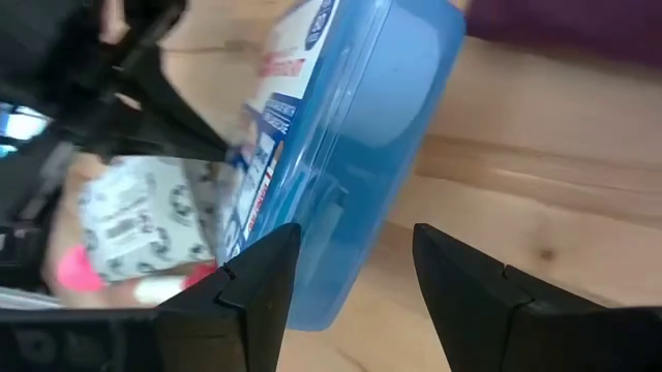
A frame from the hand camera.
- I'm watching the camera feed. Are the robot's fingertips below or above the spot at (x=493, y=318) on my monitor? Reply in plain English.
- In the picture, the robot's fingertips are above the spot at (x=493, y=318).
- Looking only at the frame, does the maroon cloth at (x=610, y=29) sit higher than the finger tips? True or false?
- True.
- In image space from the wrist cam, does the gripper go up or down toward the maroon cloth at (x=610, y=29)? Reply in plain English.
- Seen from the hand camera, aiming at the maroon cloth at (x=610, y=29) calls for a shift up.
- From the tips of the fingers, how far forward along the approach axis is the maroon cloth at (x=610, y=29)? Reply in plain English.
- The fingertips would draw level with the maroon cloth at (x=610, y=29) after a forward move of 4.2 centimeters.
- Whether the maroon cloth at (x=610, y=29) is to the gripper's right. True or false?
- True
